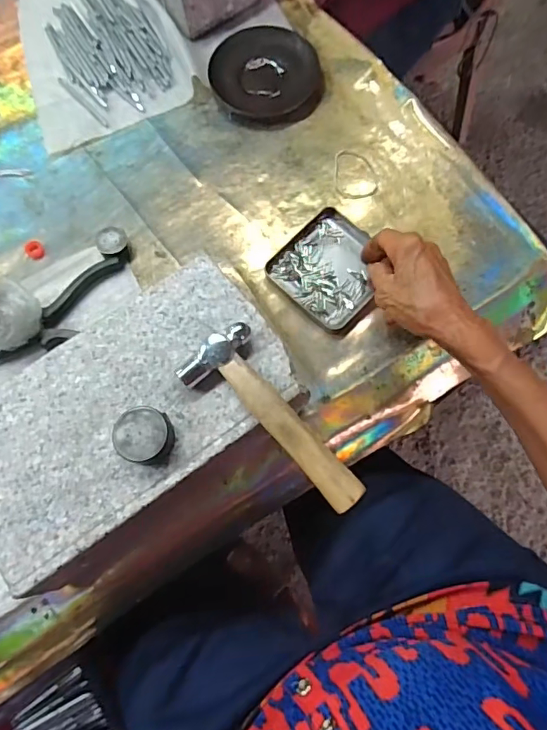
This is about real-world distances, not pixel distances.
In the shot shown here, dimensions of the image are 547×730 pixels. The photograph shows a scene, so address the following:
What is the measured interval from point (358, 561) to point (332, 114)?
18.00 inches

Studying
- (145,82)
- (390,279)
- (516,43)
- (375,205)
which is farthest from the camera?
(516,43)

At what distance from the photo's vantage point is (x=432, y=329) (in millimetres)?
355

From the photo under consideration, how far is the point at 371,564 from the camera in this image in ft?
1.419

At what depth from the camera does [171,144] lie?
52.7cm

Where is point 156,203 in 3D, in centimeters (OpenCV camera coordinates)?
(-12.0, -16.6, 50.5)

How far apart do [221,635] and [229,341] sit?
0.955ft

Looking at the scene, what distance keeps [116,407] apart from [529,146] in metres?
1.260

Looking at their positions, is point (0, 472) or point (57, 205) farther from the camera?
point (57, 205)

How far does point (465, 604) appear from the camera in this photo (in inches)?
15.56

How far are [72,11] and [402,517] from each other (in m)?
0.680

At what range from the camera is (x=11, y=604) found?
0.394 metres

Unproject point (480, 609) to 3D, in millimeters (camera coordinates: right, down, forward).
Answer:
(162, 192, 385)

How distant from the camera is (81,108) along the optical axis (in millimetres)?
544

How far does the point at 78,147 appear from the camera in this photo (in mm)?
532

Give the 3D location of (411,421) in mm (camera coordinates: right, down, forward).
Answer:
(127, 52, 454)

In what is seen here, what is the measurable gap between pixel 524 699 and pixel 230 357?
0.849ft

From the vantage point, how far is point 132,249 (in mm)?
486

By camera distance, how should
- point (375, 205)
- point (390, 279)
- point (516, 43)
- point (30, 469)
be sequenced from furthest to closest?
point (516, 43) → point (375, 205) → point (390, 279) → point (30, 469)

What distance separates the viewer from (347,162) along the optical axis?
51.0cm

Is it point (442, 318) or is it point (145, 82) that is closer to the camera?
point (442, 318)

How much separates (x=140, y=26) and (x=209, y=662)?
2.223ft

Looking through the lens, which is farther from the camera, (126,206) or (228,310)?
(126,206)
